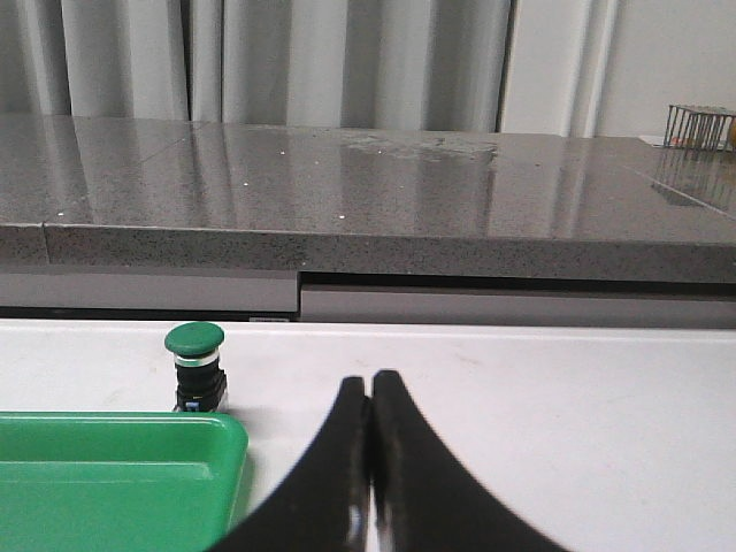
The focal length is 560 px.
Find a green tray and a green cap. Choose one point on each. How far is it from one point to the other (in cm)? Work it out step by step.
Green tray: at (127, 482), depth ~ 36.6 cm
Green cap: at (192, 338), depth ~ 38.7 cm
Offset across the image ~ 9.6 cm
Depth offset = 38.7 - 36.6 = 2.1 cm
Distance = sqrt(offset across the image**2 + depth offset**2) = sqrt(9.6**2 + 2.1**2) = 9.8 cm
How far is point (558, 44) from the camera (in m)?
1.054
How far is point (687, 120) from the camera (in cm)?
100.9
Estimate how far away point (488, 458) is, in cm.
40.0
